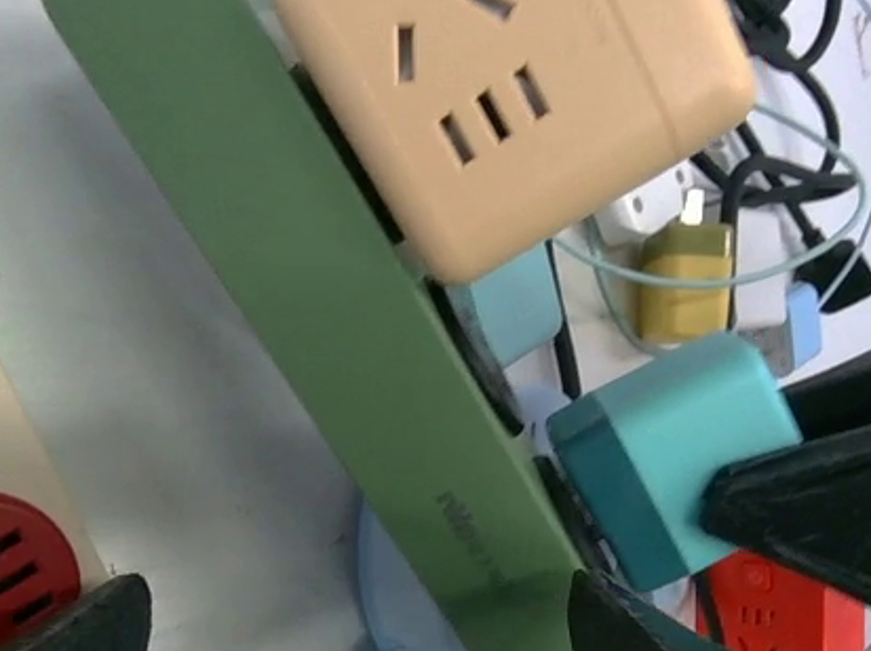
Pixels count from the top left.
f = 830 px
<question>If the green socket strip were nudged away from the picture's centre line, which way would it travel, left or right?</question>
<answer>left</answer>
<question>If the gripper were directly over the green socket strip but should be over the beige cube plug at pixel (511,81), which way should it shift to correct the error, left or right?</question>
<answer>right</answer>
